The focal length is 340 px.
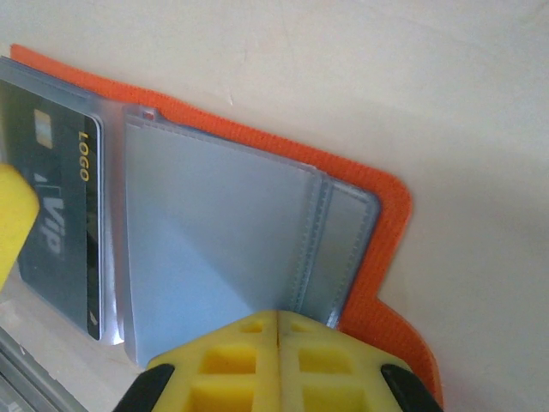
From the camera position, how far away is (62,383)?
0.20 m

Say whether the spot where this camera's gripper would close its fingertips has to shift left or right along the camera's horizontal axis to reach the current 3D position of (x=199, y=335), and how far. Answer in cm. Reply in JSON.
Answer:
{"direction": "left", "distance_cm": 2.5}

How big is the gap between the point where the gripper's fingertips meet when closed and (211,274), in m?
0.02

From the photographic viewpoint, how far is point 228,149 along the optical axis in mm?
84

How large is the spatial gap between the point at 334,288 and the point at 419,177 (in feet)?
0.11

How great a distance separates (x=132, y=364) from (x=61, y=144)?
0.333 feet

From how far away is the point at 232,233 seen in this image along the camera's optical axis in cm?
9.0

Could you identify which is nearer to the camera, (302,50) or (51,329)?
(302,50)

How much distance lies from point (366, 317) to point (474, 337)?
0.076 feet

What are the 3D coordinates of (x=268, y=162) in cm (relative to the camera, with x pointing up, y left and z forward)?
(1.0, 0.1, 8.0)

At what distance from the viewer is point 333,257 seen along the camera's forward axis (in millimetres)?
80

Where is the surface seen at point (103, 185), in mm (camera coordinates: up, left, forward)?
(6, 51, 100)

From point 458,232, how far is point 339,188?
2.6cm

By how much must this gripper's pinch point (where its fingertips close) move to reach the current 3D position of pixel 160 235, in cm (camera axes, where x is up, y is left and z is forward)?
(2.5, 3.5, 0.8)

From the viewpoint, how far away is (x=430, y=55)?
6.2 cm

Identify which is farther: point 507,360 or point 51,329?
point 51,329

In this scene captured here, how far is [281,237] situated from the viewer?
8.3 centimetres

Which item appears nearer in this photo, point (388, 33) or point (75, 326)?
point (388, 33)

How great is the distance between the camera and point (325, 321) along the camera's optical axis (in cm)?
8.7

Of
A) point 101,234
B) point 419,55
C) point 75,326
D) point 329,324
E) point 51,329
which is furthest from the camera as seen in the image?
point 51,329

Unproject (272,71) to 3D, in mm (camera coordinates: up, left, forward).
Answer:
(31, 0, 78)

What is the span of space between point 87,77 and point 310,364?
107 millimetres

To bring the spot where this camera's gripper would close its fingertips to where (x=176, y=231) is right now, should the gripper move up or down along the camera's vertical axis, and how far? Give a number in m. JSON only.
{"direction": "up", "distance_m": 0.026}

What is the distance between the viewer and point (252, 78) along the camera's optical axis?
0.08 metres

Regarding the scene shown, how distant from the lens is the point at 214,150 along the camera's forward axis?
0.09 meters

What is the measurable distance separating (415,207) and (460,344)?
0.109 ft

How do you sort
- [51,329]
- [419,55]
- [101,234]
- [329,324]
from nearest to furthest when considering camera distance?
[419,55] → [329,324] → [101,234] → [51,329]
